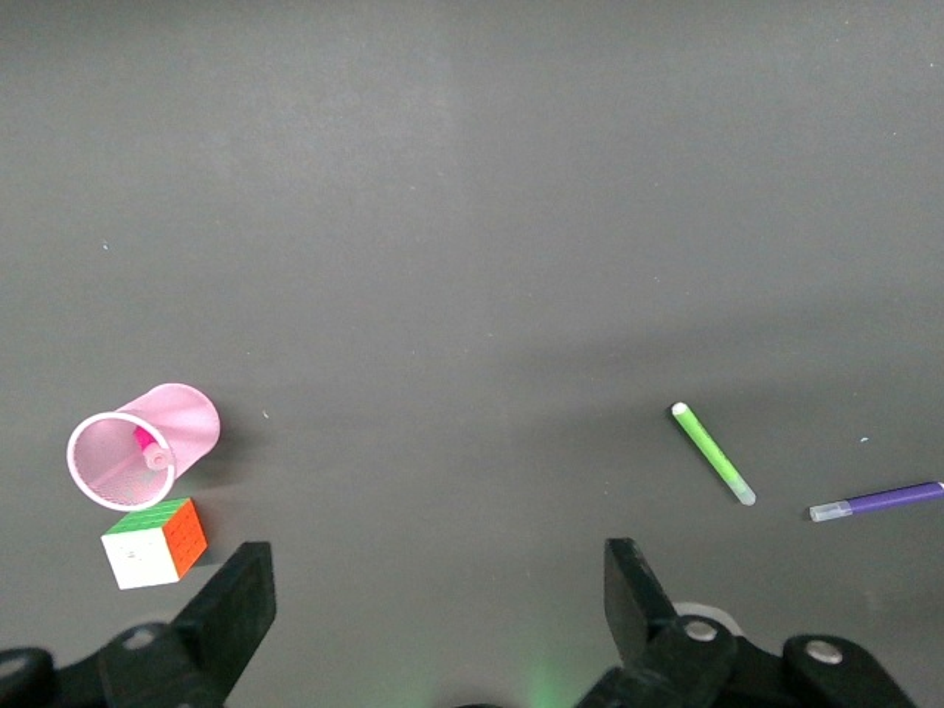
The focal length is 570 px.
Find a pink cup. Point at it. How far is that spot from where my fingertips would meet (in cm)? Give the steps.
Where the fingertips would meet: pixel (440, 576), depth ≈ 16.4 cm
Pink cup: pixel (126, 453), depth ≈ 53.0 cm
Ahead = object depth - fingertip depth = 53.0 - 16.4 = 36.6 cm
Right of the fingertips ≈ -31.8 cm
Down from the fingertips ≈ 2.5 cm
Total distance = sqrt(ahead^2 + right^2 + down^2) = sqrt(36.6^2 + (-31.8)^2 + 2.5^2) = 48.5 cm
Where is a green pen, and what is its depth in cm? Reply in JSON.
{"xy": [683, 413], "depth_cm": 54.9}
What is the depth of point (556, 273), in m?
0.528
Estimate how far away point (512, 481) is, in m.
0.583
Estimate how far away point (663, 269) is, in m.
0.525
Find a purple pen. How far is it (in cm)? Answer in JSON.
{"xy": [919, 493], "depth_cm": 56.9}
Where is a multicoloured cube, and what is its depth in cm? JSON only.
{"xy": [152, 546], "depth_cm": 53.9}
